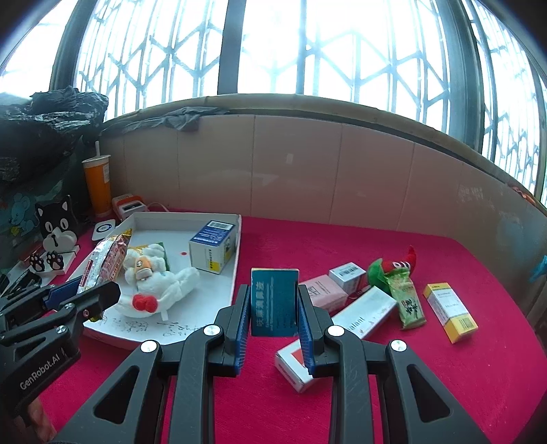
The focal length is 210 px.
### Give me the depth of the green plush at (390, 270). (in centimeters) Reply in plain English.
Roughly 27.6 centimetres.

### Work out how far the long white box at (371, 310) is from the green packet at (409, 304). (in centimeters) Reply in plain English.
roughly 7.1 centimetres

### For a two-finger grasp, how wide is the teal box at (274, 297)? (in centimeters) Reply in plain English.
Probably around 2.3 centimetres.

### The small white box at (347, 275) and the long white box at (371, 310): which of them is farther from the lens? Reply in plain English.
The small white box, it's more distant.

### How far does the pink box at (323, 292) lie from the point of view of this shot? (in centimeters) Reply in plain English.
The depth is 25.7 centimetres.

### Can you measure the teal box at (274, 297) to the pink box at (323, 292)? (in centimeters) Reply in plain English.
Roughly 17.1 centimetres in a straight line.

